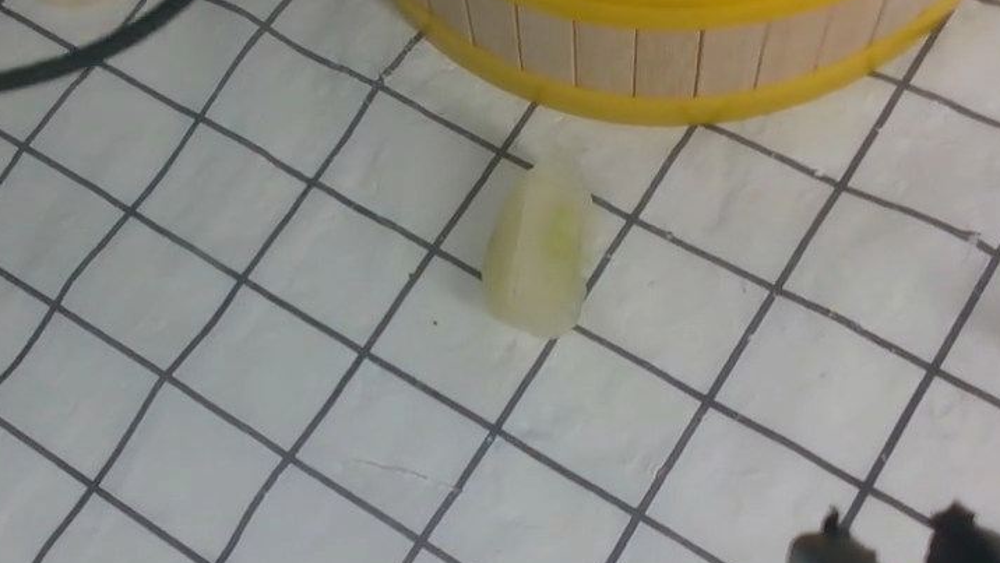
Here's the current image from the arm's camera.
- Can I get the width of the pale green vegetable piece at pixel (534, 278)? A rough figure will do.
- Side to side, the width of the pale green vegetable piece at pixel (534, 278) is about 28 millimetres.
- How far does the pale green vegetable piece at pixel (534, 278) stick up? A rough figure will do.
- The pale green vegetable piece at pixel (534, 278) stands 26 millimetres high.
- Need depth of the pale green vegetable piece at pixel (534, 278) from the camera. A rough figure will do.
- The estimated depth of the pale green vegetable piece at pixel (534, 278) from the camera is 364 millimetres.
